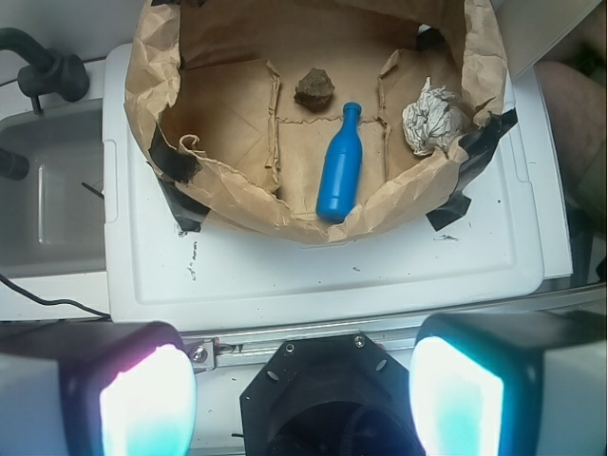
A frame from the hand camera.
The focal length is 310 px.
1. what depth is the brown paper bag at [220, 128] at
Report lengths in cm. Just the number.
30
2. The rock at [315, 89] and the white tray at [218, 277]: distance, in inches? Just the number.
8
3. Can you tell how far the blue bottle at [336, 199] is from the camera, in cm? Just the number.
27
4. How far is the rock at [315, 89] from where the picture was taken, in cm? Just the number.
28
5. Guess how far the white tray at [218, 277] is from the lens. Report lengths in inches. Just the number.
12
